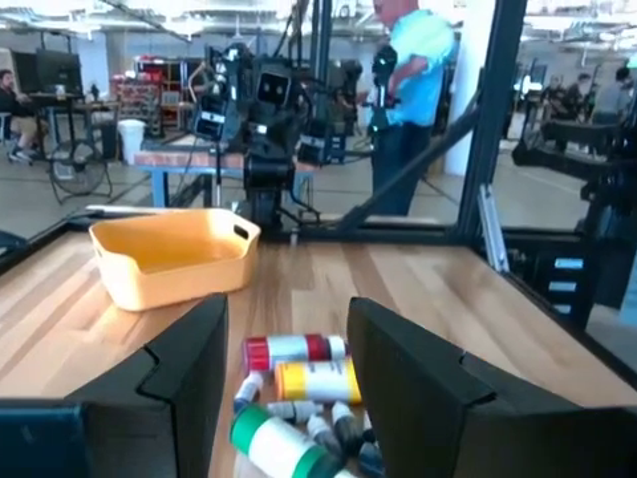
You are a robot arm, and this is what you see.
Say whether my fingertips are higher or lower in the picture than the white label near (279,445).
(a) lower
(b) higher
b

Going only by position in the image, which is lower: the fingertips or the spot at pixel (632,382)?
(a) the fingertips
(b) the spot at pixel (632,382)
b

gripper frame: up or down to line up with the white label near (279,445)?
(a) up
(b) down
b

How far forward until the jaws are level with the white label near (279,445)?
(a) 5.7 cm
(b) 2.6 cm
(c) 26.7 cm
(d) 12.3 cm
d

